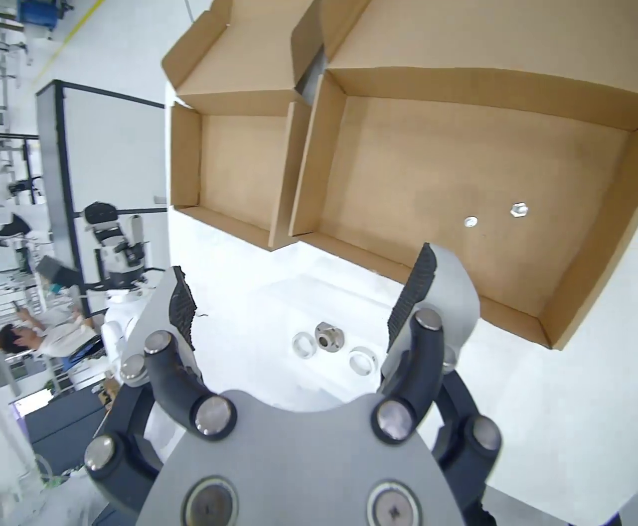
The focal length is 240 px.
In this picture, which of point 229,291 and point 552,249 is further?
point 229,291

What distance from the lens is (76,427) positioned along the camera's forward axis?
2602mm

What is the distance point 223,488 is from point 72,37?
4.93 meters

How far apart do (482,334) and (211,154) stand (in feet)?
1.93

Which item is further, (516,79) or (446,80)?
(446,80)

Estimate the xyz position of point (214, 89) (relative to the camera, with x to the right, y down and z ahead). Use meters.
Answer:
(-0.156, -0.276, 0.400)

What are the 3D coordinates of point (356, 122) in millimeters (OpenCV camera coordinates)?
(69, -181, 329)

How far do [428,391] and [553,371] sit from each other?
0.32m

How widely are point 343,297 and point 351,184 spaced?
18.1 cm

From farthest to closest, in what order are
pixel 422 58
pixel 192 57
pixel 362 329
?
pixel 192 57
pixel 362 329
pixel 422 58

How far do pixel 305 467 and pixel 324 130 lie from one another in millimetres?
342

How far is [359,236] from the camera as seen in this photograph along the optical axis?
14.11 inches

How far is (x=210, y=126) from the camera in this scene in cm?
51.5

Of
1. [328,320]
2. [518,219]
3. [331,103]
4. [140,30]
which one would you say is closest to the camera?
[518,219]

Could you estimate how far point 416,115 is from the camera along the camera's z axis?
0.931 feet

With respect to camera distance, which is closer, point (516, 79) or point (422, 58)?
point (516, 79)

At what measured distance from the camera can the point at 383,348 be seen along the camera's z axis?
0.37 m

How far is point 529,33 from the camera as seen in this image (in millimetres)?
177

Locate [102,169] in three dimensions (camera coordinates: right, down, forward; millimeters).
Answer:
(-615, -252, 708)

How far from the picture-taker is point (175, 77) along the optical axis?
0.46 meters

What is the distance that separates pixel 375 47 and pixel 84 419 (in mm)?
4290

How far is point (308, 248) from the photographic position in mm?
420

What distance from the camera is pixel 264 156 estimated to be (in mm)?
439
